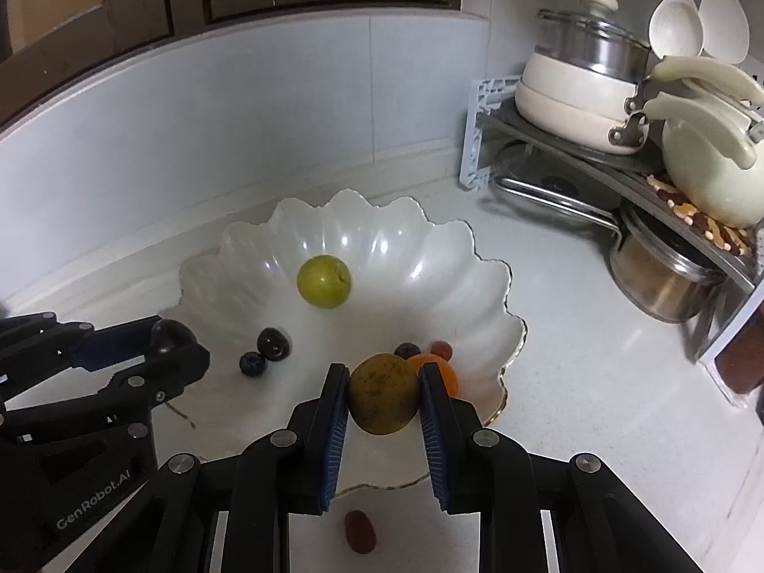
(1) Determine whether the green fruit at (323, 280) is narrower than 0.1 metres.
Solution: Yes
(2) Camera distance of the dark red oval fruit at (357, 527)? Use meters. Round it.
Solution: 0.18 metres
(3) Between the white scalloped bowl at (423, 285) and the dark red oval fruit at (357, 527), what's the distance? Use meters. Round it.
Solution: 0.22 metres
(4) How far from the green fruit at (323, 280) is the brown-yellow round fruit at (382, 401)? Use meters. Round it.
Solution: 0.20 metres
